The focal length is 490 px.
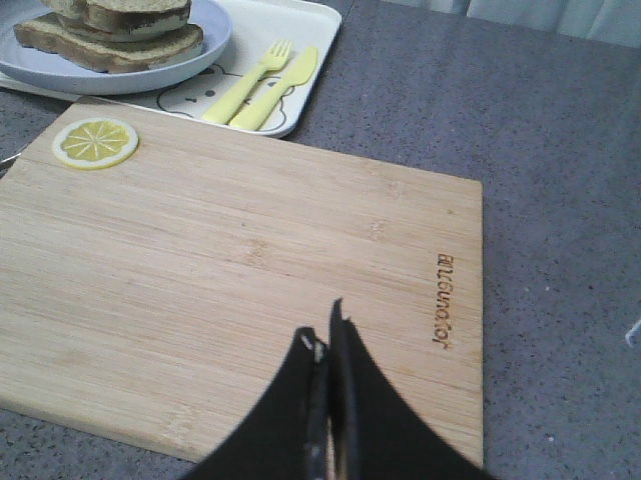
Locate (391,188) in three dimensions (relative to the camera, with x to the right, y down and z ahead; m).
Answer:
(0.054, -0.029, 0.362)

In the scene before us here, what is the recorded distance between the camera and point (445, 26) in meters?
0.609

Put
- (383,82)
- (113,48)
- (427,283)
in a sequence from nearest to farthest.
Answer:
(427,283), (113,48), (383,82)

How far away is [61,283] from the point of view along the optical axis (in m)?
0.281

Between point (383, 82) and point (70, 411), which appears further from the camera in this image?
point (383, 82)

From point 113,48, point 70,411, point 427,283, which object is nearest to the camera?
point 70,411

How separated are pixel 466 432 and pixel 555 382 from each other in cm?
7.8

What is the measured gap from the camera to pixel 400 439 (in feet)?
0.229

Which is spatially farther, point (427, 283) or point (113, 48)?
point (113, 48)

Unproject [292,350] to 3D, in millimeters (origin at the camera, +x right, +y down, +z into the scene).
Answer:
(-5, 25, 99)

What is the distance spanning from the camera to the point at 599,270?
0.350 m

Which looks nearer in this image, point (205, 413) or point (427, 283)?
point (205, 413)

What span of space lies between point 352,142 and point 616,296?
229 millimetres

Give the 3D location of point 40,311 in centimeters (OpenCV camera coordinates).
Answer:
(-14.9, 4.5, 26.8)

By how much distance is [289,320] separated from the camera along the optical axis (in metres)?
0.278

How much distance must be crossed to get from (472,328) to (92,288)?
217mm

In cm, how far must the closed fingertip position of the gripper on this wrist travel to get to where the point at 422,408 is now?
15.4

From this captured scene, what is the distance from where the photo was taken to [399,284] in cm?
30.2

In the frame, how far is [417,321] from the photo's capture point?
0.285 m

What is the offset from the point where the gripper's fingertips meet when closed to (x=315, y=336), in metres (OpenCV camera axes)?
(-0.003, -0.009, -0.011)

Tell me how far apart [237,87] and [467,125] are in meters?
0.214

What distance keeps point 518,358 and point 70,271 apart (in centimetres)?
26.7

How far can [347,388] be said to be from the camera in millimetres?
85

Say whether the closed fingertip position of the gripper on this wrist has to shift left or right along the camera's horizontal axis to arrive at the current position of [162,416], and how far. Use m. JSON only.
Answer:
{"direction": "left", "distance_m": 0.076}

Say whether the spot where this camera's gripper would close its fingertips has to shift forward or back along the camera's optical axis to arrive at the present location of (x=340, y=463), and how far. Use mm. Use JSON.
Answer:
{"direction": "back", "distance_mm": 32}

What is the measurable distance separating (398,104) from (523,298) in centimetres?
23.1

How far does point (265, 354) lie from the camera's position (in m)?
0.262
